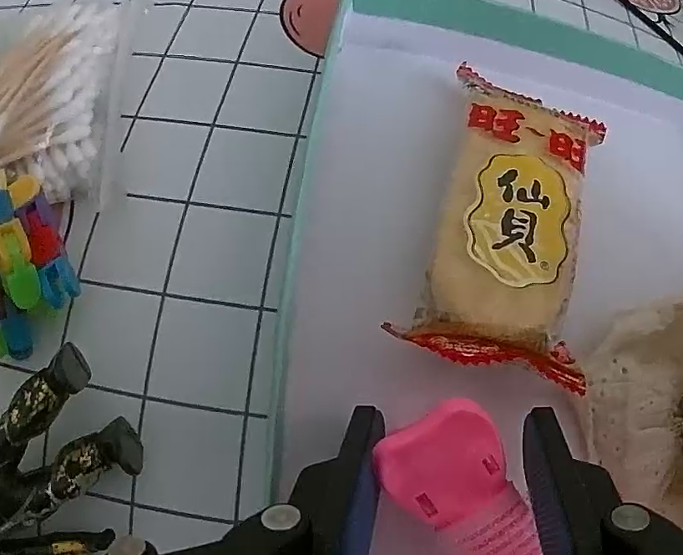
- Can you see the snack packet?
= Yes.
